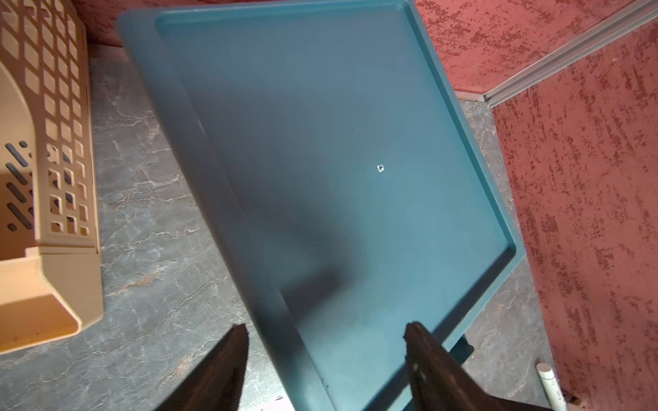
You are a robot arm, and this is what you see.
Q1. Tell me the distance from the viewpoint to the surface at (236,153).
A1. Approximately 10.5 cm

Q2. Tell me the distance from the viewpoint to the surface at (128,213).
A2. Approximately 26.3 cm

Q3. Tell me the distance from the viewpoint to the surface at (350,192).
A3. Approximately 12.6 cm

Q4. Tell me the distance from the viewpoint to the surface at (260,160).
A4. Approximately 10.8 cm

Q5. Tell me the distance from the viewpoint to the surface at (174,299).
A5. Approximately 26.7 cm

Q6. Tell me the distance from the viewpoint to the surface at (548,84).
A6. Approximately 54.1 cm

